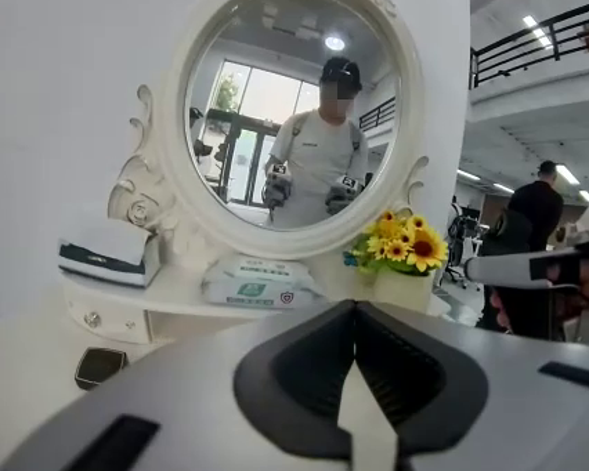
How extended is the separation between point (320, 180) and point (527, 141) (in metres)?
4.260

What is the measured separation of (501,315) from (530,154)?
15.724 feet

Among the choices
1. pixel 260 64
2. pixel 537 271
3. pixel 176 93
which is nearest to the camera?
pixel 537 271

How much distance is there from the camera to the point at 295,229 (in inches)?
16.93

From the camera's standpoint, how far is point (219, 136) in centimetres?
39.0

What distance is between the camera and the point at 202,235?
0.398m

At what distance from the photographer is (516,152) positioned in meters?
2.283

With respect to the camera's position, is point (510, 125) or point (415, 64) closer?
point (415, 64)

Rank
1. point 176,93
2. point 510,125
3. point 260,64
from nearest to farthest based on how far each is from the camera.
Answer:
point 176,93, point 260,64, point 510,125

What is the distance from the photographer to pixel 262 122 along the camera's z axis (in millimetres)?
396

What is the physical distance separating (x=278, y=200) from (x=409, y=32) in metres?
0.507

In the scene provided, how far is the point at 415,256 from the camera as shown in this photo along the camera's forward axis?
0.300 m

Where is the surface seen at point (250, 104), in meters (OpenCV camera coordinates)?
(-0.101, -0.261, 0.383)

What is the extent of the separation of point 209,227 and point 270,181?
14.5 cm

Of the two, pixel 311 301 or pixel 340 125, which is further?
pixel 340 125

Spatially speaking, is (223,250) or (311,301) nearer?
(311,301)

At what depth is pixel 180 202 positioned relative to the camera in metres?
0.364

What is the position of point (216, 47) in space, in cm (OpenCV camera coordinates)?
(-18.7, -37.1, 33.3)

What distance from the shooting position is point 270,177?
1.381 ft

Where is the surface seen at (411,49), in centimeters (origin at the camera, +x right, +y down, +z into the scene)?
(24.4, -42.8, 30.8)

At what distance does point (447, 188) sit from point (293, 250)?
0.453 meters

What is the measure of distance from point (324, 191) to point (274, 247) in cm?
15.5

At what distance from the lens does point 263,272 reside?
0.350 m
